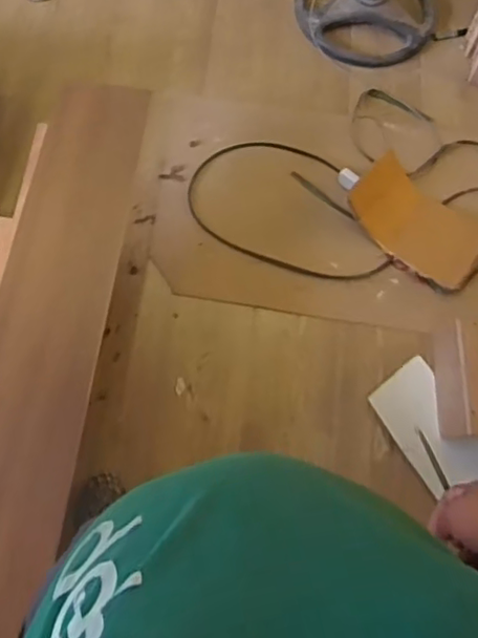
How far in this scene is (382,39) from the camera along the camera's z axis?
159.0 cm

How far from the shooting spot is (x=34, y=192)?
1.172 m

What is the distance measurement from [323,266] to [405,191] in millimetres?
259

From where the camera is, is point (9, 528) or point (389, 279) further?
point (389, 279)

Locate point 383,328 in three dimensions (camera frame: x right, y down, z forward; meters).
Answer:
(0.318, 0.001, 1.471)

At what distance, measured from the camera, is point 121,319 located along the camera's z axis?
1.453m

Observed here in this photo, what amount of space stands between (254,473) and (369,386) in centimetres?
104.7

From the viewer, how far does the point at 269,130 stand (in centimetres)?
155.8

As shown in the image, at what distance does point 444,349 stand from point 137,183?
816mm

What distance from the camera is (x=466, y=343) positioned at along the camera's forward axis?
4.301 feet

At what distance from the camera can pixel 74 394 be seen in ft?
3.731

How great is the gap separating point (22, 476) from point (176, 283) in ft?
1.781

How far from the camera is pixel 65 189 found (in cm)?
116.2

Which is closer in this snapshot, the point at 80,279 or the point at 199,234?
the point at 80,279

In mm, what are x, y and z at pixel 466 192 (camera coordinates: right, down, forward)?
(547, -319, 1510)

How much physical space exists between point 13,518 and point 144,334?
48.2 centimetres

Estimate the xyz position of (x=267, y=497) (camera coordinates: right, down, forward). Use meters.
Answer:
(0.014, 0.095, 0.395)

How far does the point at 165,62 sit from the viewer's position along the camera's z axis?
1583mm

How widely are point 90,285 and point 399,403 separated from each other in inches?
27.83

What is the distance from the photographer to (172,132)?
1565mm

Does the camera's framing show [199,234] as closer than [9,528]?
No
